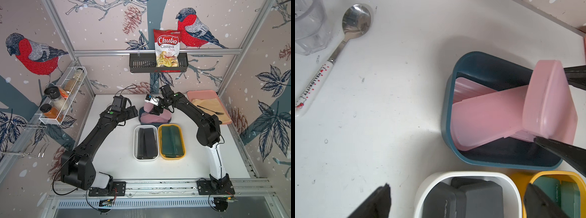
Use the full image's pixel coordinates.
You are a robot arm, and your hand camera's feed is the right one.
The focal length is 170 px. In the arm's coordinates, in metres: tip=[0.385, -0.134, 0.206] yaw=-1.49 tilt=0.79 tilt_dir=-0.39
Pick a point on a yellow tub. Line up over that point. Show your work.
Yellow tub: pixel (555, 173)
Where the gripper would land: (407, 157)
Gap right in the picture ≈ 0.246 m
Gap up in the picture ≈ -0.032 m
Picture right, in the arm's axes = (cos(yaw), sin(yaw)) = (cos(-1.49), sin(-1.49)) = (0.081, -0.997)
Picture up, in the arm's axes = (-sin(yaw), cos(yaw)) = (0.997, 0.081)
Move = gap right × picture right + gap up × picture up = 0.246 × (0.081, -0.997) + (-0.032) × (0.997, 0.081) = (-0.012, -0.248) m
Goal = tip + move = (0.385, -0.134) + (-0.012, -0.248) = (0.373, -0.382) m
Length of the move = √((-0.012)² + (-0.248)²) = 0.248 m
Lined up to begin with (within 0.02 m)? 0.248 ≥ 0.02, so no
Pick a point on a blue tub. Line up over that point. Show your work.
Blue tub: pixel (491, 68)
Where the gripper would land: (407, 157)
Gap right in the picture ≈ 0.135 m
Gap up in the picture ≈ 0.145 m
Picture right, in the arm's axes = (cos(yaw), sin(yaw)) = (cos(-1.49), sin(-1.49)) = (0.081, -0.997)
Picture up, in the arm's axes = (-sin(yaw), cos(yaw)) = (0.997, 0.081)
Move = gap right × picture right + gap up × picture up = 0.135 × (0.081, -0.997) + 0.145 × (0.997, 0.081) = (0.155, -0.123) m
Goal = tip + move = (0.385, -0.134) + (0.155, -0.123) = (0.540, -0.257) m
Length of the move = √(0.155² + (-0.123)²) = 0.198 m
Lined up to begin with (within 0.02 m)? 0.198 ≥ 0.02, so no
